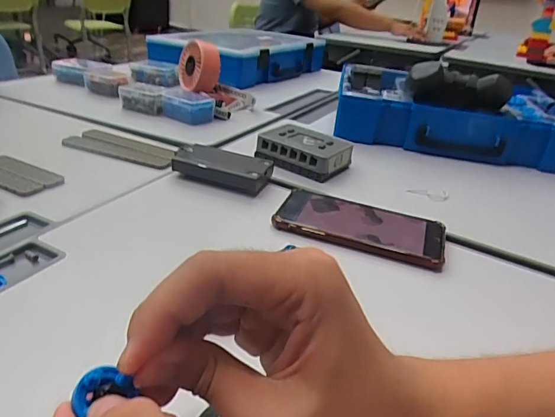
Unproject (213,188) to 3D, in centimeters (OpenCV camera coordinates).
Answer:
(-6.9, -2.1, 49.7)

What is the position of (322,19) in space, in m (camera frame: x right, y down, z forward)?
(0.216, -0.910, 2.243)

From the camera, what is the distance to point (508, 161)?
654 mm

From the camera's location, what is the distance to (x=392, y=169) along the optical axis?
0.63 metres

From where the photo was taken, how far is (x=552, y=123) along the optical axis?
64.7 cm

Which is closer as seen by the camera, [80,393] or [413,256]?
[80,393]

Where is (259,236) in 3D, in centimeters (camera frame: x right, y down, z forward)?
(-1.7, 2.6, 43.6)

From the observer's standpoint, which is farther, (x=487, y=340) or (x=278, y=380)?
(x=487, y=340)

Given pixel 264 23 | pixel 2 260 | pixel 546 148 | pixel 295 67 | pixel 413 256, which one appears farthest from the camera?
pixel 264 23

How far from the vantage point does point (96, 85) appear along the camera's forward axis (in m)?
0.79

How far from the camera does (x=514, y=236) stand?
65.8 centimetres

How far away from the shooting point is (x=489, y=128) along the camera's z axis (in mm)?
640

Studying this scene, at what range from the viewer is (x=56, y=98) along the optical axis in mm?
799

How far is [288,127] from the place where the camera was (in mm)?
600

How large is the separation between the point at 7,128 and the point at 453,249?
0.62 meters

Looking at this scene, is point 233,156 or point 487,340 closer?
point 487,340

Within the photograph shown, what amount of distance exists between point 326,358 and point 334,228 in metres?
0.25

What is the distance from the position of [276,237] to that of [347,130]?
0.30m

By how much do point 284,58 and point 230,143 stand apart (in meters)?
0.45

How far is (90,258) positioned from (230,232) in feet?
0.41

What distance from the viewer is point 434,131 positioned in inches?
25.71

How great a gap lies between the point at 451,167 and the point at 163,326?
0.57m

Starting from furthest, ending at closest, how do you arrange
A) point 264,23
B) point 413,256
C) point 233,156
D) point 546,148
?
1. point 264,23
2. point 546,148
3. point 233,156
4. point 413,256
